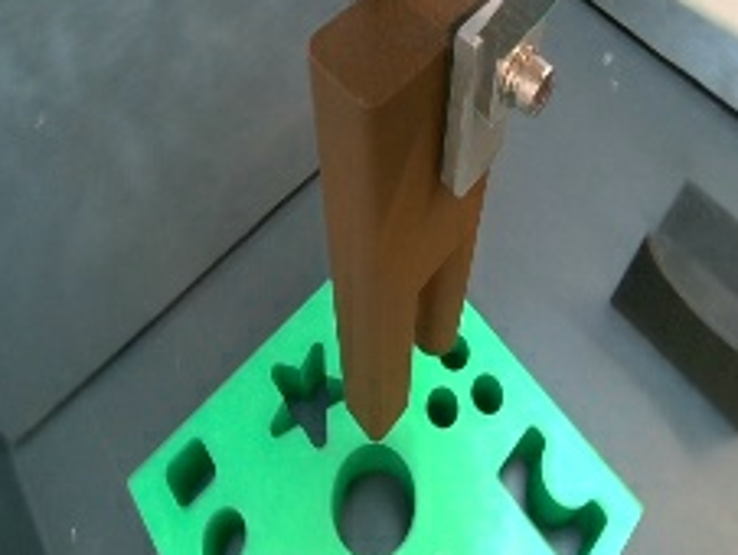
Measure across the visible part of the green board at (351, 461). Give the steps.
Actual span ≈ 28.8 cm
Endpoints: (148, 461), (602, 461)
Apparent span = 602 - 148 = 454 px
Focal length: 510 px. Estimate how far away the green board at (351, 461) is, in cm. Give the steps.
Distance = focal length * actual span / apparent span = 510 * 28.8 / 454 = 32.4 cm
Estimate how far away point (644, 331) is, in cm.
41.0
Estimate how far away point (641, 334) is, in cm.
41.4
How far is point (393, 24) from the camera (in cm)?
12.1
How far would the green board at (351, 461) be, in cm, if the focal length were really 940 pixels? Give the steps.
Distance = focal length * actual span / apparent span = 940 * 28.8 / 454 = 59.6 cm
